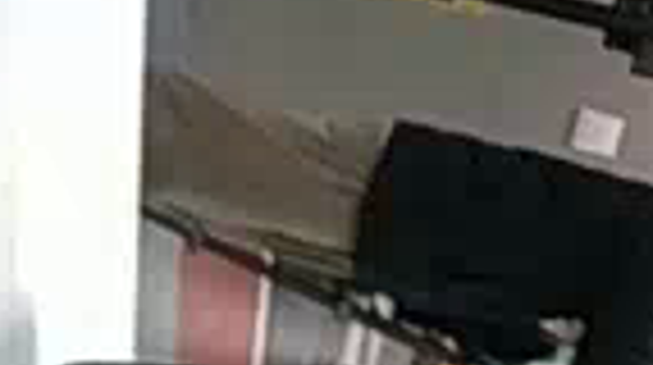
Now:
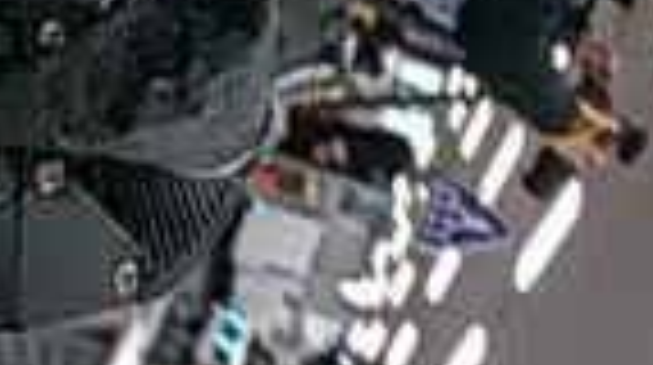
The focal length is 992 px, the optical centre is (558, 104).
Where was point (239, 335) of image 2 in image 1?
out of view
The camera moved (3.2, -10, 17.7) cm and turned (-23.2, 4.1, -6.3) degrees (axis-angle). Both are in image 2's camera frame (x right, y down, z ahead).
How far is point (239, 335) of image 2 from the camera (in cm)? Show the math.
In image 1: out of view, so can't triangulate
Estimated depth ≈ 836.7 cm
